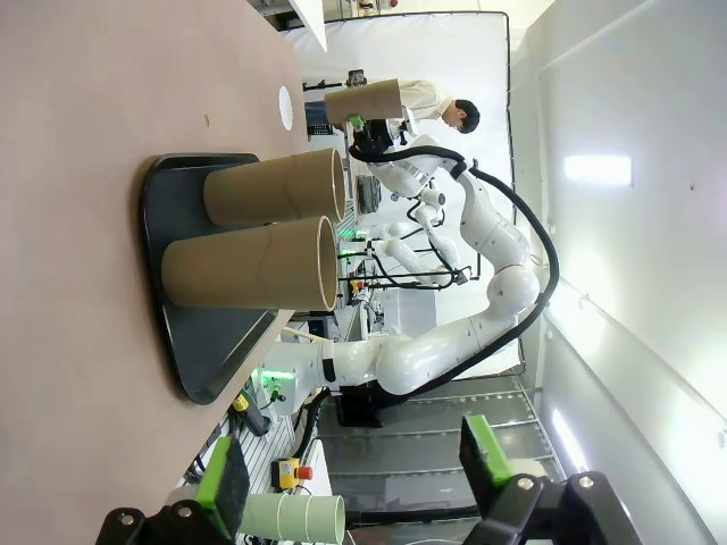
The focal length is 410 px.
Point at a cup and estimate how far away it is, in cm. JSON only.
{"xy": [278, 266], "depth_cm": 33.5}
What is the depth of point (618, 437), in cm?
235.4
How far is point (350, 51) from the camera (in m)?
3.736
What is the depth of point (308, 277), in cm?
33.2
